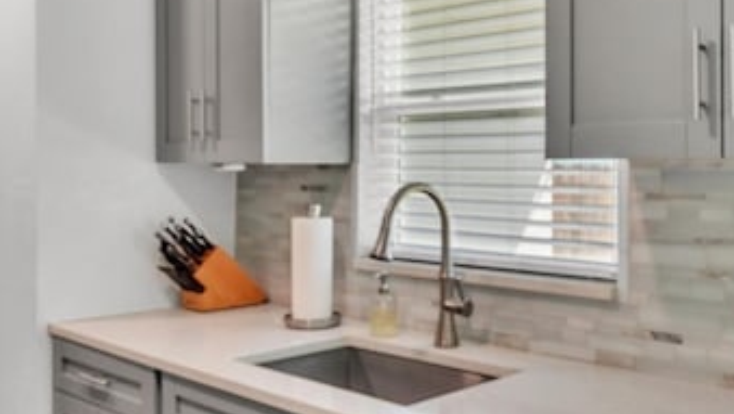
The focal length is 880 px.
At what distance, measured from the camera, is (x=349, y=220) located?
2.72 meters

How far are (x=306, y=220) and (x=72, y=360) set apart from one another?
2.58 feet

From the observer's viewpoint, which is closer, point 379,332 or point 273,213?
point 379,332

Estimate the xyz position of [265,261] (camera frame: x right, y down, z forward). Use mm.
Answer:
(-338, 182, 3050)

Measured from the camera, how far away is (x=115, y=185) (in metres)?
2.89

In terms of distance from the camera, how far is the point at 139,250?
2.94m

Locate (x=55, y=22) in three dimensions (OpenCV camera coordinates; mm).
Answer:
(-924, -554, 2757)

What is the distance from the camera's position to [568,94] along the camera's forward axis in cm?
163

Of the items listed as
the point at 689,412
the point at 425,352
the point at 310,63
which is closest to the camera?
the point at 689,412

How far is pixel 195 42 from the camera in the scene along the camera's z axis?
279 cm

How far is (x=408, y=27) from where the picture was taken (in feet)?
8.39

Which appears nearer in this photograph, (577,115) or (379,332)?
(577,115)

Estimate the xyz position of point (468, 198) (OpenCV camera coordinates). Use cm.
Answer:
(28, -2, 241)

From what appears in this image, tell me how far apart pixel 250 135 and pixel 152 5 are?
71cm

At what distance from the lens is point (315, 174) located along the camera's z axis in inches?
112

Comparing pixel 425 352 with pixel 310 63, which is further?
pixel 310 63

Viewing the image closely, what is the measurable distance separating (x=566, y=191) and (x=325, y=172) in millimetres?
906

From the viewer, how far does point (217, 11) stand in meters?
2.68

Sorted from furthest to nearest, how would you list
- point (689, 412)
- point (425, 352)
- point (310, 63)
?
1. point (310, 63)
2. point (425, 352)
3. point (689, 412)

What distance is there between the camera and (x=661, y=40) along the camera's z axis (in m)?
1.48

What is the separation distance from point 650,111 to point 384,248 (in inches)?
30.8

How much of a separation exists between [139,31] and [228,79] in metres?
0.48

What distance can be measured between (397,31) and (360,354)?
0.94 meters
